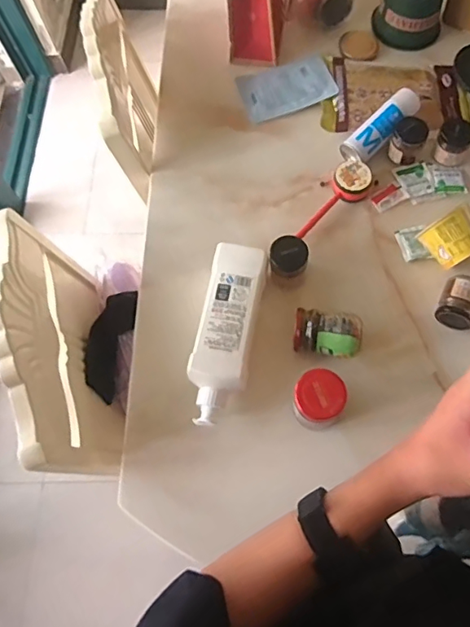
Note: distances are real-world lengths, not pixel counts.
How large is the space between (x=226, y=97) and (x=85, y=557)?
1.087 m

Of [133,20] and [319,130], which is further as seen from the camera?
[133,20]

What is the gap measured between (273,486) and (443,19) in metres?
0.969

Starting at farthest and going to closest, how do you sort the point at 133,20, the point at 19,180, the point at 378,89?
the point at 133,20 > the point at 19,180 > the point at 378,89

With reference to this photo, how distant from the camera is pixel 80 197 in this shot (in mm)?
1749

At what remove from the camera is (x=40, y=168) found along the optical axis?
1.829 m

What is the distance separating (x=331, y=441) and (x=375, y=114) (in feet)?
1.851

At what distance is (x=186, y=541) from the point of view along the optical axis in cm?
68.3

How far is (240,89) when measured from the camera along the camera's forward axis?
953 millimetres

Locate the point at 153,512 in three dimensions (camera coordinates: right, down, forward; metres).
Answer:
(-0.103, 0.259, 0.690)

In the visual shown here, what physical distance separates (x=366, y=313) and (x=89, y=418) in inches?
17.70

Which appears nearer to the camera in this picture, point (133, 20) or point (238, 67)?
point (238, 67)

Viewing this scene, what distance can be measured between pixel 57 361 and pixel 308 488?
393 mm

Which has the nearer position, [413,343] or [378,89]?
[413,343]

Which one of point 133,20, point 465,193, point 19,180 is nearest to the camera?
point 465,193

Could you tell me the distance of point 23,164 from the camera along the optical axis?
6.083 ft

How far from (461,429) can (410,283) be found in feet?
1.610

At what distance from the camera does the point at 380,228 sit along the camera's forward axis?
837 mm

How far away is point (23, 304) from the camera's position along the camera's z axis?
28.31 inches

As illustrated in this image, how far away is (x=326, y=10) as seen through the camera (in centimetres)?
97.2

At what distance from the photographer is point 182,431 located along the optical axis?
2.390 ft

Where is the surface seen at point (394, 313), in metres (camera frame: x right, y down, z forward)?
(0.257, -0.001, 0.788)

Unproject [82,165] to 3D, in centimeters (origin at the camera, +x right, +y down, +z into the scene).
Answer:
(-52.0, -51.6, 182.7)
